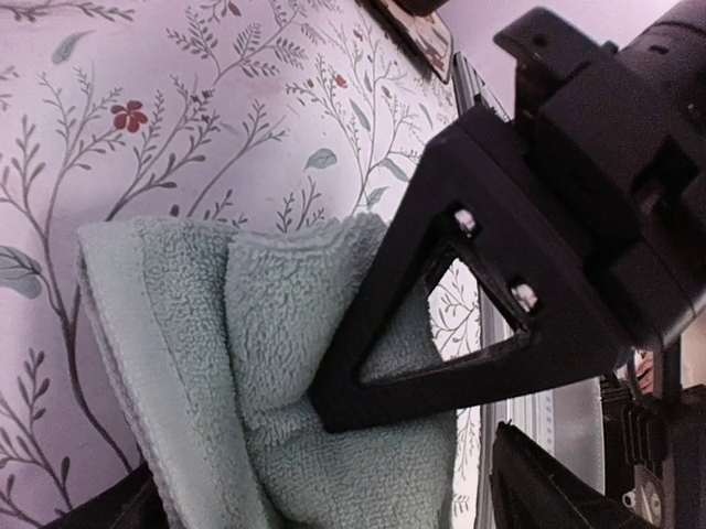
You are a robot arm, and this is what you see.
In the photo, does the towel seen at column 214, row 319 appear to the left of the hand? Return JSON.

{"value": true}

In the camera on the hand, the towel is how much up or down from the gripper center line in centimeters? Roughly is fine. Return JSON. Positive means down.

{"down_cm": -3}

